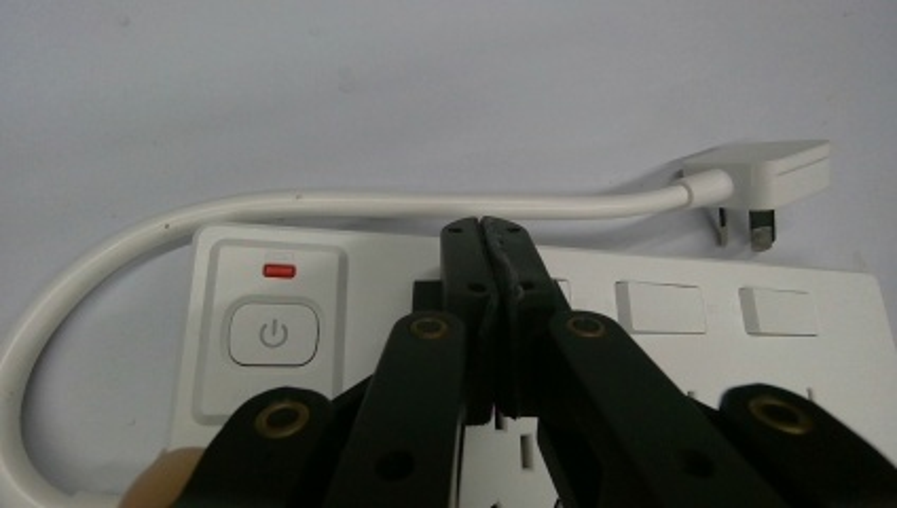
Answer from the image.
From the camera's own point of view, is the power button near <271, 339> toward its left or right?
Left

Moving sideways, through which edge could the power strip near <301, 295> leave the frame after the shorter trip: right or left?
Left

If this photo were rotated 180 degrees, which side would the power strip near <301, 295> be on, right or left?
Right

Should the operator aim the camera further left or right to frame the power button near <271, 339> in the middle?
Left

